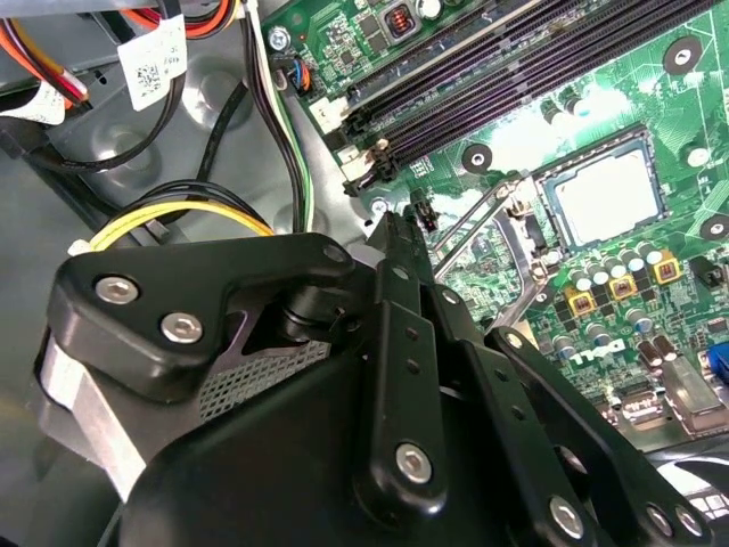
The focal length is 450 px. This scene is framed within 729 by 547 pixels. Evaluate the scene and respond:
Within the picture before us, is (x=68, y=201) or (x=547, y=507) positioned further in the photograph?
(x=68, y=201)

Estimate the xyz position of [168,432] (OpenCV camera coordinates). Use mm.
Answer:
(-30, 25, 68)

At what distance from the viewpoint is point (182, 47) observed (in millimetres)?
104

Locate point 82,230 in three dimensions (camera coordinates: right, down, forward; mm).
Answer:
(-121, -17, 192)

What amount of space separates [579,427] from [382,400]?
51mm

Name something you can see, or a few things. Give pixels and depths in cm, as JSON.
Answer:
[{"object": "cpu", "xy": [606, 197], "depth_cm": 17.8}]

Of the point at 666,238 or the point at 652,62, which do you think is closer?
the point at 652,62

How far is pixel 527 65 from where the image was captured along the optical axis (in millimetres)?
155

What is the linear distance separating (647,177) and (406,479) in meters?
0.17

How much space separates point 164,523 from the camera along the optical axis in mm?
49

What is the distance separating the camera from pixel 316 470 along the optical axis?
0.06 m

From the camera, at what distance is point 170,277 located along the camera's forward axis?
0.08 meters

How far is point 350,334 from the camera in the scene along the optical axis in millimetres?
103

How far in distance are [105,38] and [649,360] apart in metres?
0.27

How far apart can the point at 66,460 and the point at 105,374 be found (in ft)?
0.36

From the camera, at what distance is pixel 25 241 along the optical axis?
0.17m

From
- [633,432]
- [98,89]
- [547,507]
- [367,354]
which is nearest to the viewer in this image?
[547,507]

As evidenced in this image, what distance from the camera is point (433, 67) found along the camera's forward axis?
0.506 ft
